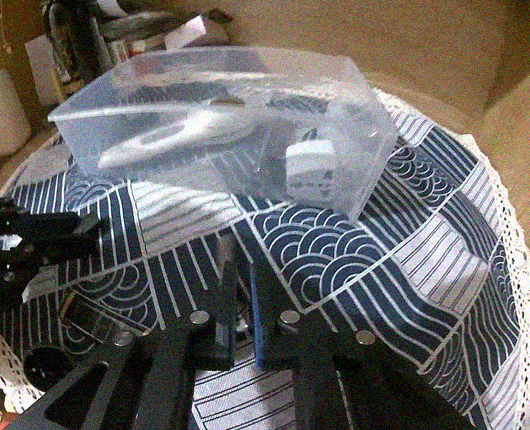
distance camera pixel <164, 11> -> Approx. 264 millimetres
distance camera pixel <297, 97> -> Approx. 281 millimetres
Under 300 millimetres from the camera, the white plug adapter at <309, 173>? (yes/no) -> Yes
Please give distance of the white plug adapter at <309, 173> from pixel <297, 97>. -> Approx. 181 millimetres
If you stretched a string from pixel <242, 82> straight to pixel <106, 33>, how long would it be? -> Approx. 228 millimetres
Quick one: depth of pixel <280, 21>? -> Approx. 273 millimetres
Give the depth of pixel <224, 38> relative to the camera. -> Approx. 299 millimetres
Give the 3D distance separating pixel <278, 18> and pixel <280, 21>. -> Approx. 6 millimetres
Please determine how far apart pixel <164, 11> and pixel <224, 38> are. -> Approx. 120 millimetres
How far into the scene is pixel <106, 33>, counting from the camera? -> Approx. 221 millimetres
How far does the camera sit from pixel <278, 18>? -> Approx. 269 millimetres
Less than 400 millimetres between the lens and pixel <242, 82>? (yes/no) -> Yes
